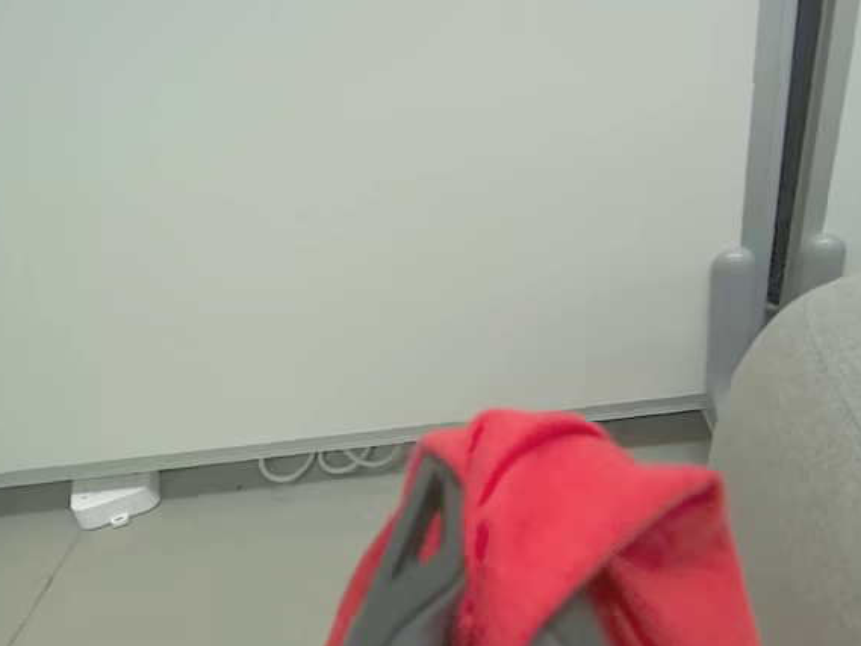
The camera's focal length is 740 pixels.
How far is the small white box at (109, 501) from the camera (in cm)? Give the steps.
Physical span ≈ 9.7 cm
Edges: (70, 506), (159, 496)
Span in the image = sqrt((159 - 70)^2 + (506 - 496)^2) = 90 px
Depth = focal length * physical span / span in the image = 740 * 9.7 / 90 = 79.8 cm
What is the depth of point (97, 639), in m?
0.715
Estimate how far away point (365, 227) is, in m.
0.649
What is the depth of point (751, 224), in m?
0.653
